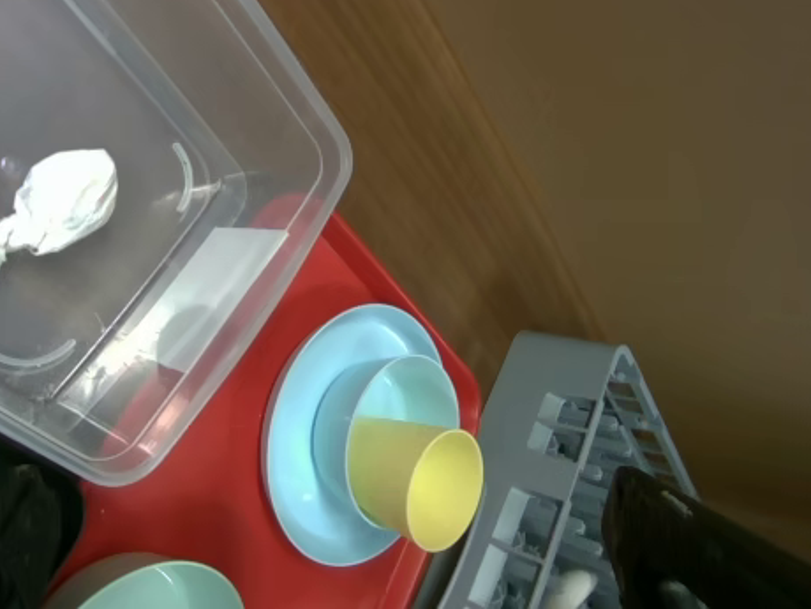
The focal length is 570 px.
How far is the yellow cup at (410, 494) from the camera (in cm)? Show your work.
Physical span: about 6.4 cm
Endpoints: (405, 535), (420, 425)
Apparent span = sqrt((420 - 405)^2 + (535 - 425)^2) = 111 px
Depth = focal length * physical span / apparent span = 570 * 6.4 / 111 = 32.9 cm
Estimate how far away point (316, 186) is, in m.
0.273
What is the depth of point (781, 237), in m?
0.492
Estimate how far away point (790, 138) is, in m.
0.422
